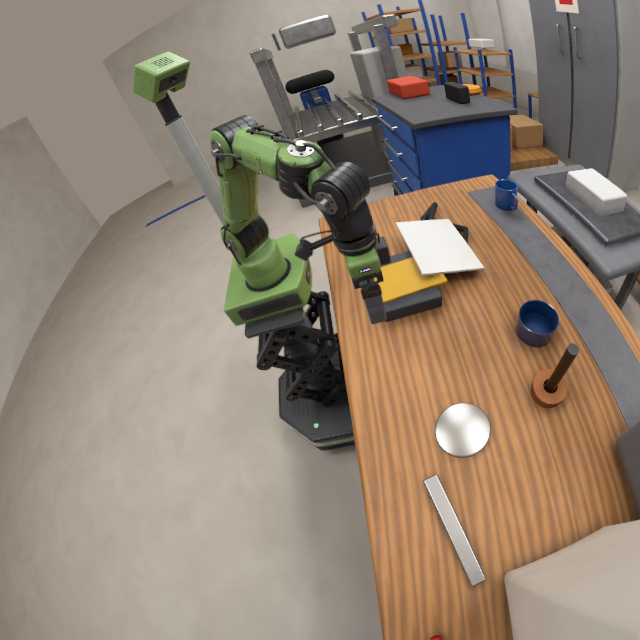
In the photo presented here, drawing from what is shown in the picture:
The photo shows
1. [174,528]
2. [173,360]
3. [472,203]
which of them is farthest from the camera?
[173,360]

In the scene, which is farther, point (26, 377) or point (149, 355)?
point (26, 377)

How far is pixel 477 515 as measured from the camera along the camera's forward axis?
48.6 centimetres

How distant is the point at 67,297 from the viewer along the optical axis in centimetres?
421.4

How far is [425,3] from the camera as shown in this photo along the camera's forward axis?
325.7 cm

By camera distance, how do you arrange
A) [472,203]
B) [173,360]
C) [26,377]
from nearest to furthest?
[472,203]
[173,360]
[26,377]

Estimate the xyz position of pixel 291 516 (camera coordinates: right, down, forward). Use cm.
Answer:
(-14.0, 96.3, 132.7)

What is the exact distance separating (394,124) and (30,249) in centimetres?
653.2

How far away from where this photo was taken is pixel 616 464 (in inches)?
16.19

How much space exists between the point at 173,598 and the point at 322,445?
1.297 metres

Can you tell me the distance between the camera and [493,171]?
1.636 m

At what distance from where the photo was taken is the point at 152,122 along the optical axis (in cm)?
456.3

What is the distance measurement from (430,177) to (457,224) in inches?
34.48

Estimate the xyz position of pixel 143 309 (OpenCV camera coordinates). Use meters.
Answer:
(-1.848, -0.110, 2.932)

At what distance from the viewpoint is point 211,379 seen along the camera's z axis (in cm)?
204.2

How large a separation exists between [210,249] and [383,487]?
10.309 feet

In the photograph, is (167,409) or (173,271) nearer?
(167,409)

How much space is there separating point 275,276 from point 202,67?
565.0 centimetres

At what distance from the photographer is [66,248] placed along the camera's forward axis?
5.106 metres

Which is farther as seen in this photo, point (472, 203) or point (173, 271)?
point (173, 271)

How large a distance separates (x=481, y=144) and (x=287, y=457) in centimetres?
210.7

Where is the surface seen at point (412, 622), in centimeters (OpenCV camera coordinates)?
(17.7, 57.9, 38.2)

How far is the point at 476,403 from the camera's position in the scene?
2.086 feet
